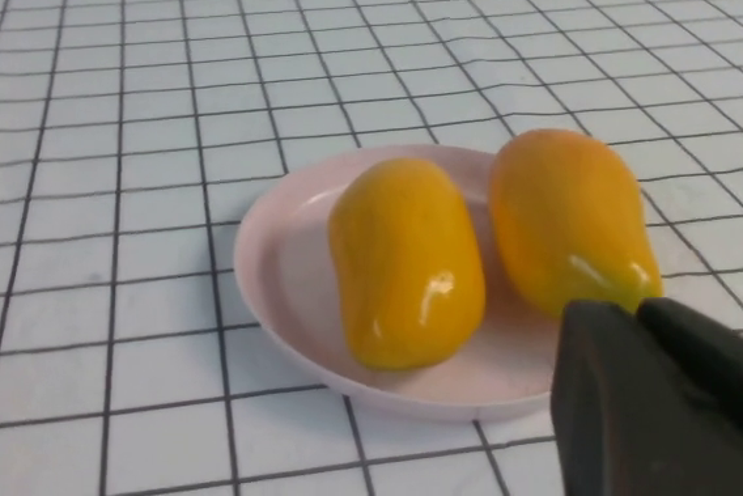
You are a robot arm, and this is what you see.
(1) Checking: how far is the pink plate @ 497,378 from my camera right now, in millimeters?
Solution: 334 millimeters
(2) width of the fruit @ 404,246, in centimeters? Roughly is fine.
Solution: 6 centimeters
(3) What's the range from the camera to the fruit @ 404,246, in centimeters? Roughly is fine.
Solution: 32 centimeters
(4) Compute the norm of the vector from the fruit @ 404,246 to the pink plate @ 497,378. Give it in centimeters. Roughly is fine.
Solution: 7 centimeters
